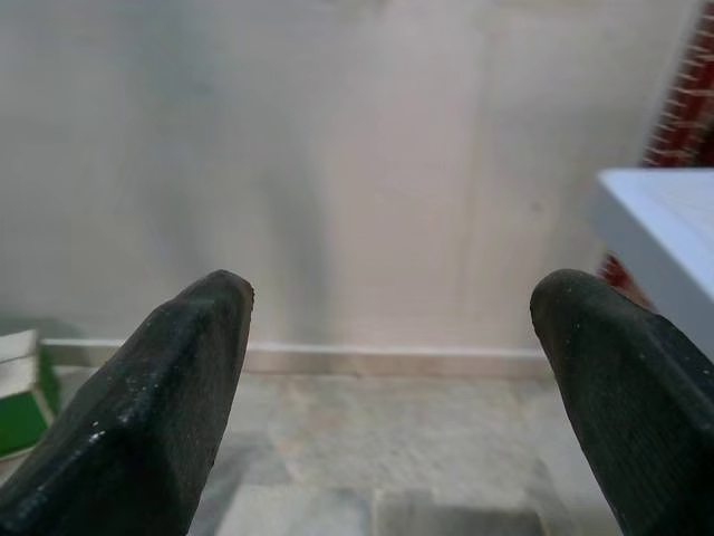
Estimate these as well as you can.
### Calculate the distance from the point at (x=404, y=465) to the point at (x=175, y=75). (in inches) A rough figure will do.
Approximately 34 inches.

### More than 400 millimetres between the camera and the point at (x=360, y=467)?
Yes.

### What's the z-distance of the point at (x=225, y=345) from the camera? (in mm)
Approximately 84 millimetres.

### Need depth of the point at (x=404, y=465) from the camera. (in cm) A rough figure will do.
Approximately 94 centimetres.

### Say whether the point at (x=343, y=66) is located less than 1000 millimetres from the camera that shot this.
Yes.

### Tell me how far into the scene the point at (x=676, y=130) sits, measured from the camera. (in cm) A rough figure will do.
Approximately 78 centimetres.

